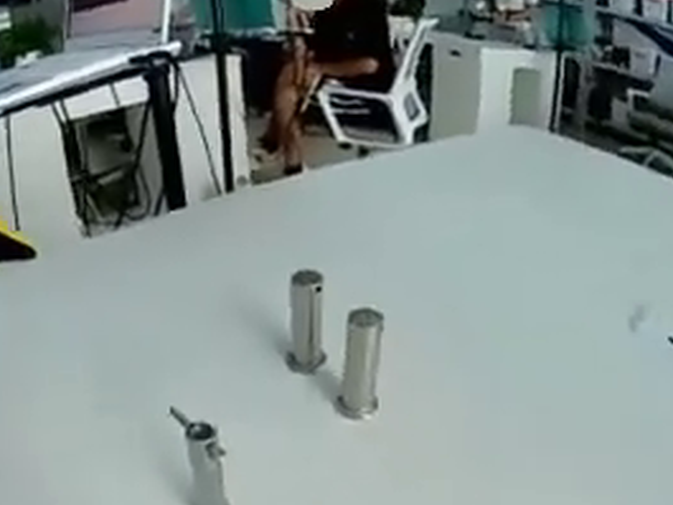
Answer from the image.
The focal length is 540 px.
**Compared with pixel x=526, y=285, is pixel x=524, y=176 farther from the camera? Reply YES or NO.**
YES

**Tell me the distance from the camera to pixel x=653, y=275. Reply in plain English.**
Judging by eye, pixel x=653, y=275 is 50.7 cm from the camera.

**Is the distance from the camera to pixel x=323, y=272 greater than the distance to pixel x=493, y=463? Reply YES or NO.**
YES

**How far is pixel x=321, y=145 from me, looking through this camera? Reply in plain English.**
From where the picture was taken, pixel x=321, y=145 is about 258.1 cm away.

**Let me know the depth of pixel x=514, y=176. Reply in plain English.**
The depth of pixel x=514, y=176 is 75.1 cm.

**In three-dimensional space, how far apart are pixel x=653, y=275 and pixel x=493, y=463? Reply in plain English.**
Straight-line distance, pixel x=653, y=275 to pixel x=493, y=463: 35.3 cm.

